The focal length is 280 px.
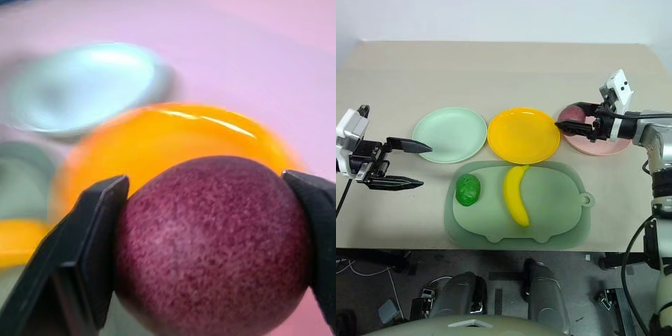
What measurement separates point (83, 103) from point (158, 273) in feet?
0.99

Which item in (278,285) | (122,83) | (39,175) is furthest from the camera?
(122,83)

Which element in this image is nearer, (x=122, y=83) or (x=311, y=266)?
(x=311, y=266)

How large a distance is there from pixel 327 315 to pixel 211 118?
0.733 feet

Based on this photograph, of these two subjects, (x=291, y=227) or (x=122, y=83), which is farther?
(x=122, y=83)

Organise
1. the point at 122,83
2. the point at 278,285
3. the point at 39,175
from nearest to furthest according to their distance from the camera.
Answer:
the point at 278,285 < the point at 39,175 < the point at 122,83

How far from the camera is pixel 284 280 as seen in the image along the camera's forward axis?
0.07 metres

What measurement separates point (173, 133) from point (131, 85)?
10.4cm

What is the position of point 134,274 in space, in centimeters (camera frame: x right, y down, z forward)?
(-0.8, 2.7, 7.0)

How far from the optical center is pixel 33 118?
32.2cm

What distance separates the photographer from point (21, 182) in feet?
0.84

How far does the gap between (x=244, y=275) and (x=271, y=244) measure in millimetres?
10

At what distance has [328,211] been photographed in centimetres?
6.9

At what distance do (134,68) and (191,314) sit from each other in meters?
0.35

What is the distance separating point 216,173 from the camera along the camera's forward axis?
0.08m

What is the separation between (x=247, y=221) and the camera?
0.226 feet

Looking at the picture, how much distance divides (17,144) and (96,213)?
0.27 m

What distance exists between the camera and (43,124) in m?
0.31

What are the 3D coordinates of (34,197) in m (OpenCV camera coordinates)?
(-0.117, 0.026, 0.244)

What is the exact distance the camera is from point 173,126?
282mm

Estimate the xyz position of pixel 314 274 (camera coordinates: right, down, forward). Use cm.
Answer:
(4.1, 3.0, 7.5)

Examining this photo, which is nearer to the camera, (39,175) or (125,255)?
(125,255)

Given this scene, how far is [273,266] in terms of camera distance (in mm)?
66
